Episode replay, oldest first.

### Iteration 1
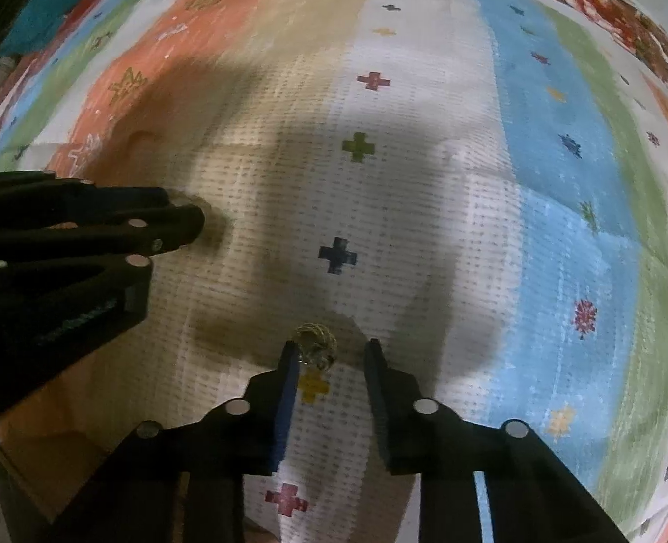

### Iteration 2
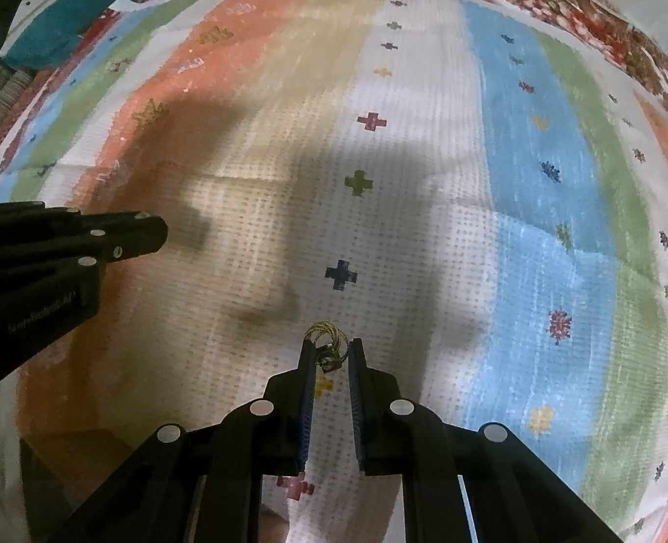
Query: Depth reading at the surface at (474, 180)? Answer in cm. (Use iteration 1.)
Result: Roughly 13.4 centimetres
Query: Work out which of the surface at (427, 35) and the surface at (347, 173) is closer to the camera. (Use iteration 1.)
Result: The surface at (347, 173)
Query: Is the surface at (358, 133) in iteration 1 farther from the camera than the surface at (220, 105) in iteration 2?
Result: No
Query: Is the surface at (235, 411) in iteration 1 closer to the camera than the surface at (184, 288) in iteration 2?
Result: Yes
